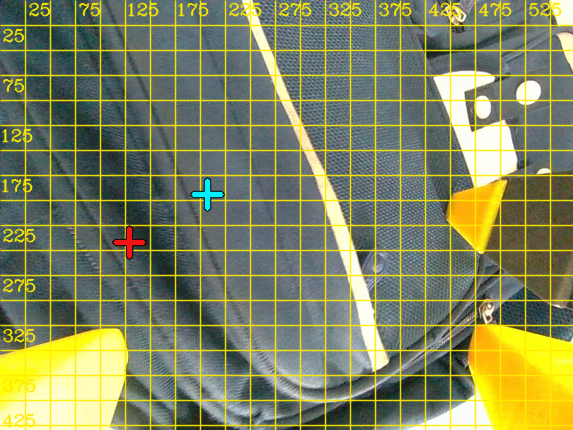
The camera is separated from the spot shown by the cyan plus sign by 11.3 cm.
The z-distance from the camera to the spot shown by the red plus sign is 11.8 cm.
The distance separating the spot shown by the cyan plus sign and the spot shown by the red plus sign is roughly 3.2 cm.
